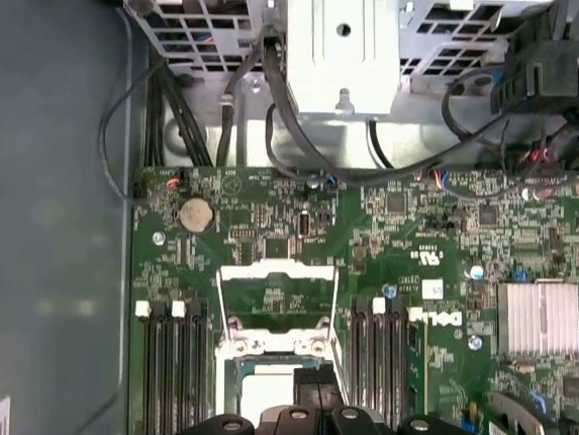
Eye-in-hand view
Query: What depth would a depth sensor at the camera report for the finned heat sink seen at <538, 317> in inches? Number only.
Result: 9.3
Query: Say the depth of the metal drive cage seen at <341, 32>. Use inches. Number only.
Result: 6.9
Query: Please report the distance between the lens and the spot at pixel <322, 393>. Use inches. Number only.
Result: 5.1
